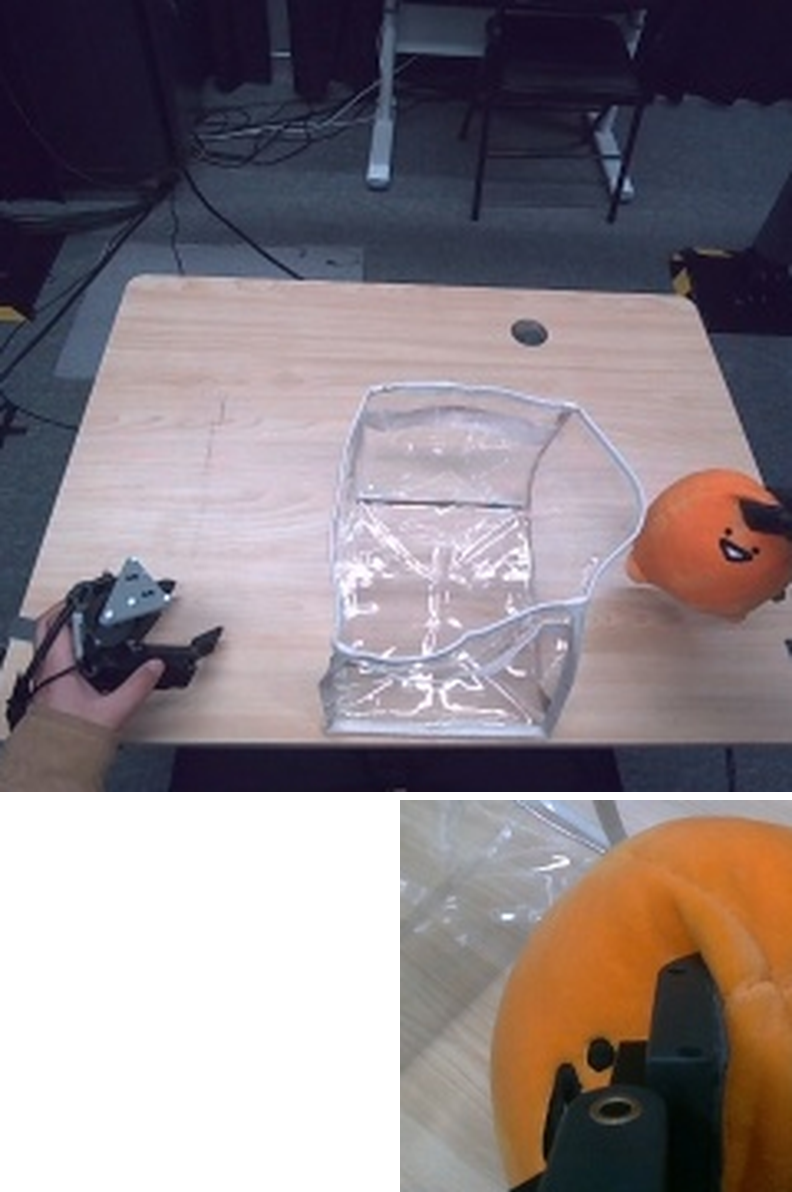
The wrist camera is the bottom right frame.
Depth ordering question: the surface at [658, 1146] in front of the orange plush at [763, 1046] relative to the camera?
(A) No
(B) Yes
(B) Yes

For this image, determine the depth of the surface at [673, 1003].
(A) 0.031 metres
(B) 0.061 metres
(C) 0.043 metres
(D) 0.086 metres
(D) 0.086 metres

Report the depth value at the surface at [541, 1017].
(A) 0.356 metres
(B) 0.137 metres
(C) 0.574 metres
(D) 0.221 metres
(B) 0.137 metres

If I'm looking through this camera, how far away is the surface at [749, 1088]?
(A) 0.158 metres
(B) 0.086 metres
(B) 0.086 metres

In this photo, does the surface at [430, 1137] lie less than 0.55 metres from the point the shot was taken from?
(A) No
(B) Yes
(B) Yes

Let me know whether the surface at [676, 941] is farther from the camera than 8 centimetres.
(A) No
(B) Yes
(B) Yes

